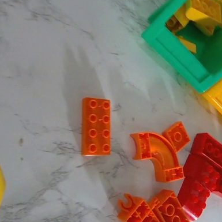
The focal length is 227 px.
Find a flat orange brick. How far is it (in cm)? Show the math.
Position in the image: (96, 126)
Edge pixels: (96, 98), (96, 155)
Size in pixels = 155 - 98 = 57 px
True size ≈ 6.3 cm
Depth = focal length * true size / size in pixels = 227 * 6.3 / 57 = 25.1 cm
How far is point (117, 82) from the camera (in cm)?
28.7
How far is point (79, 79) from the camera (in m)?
0.26
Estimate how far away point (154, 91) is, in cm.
31.4
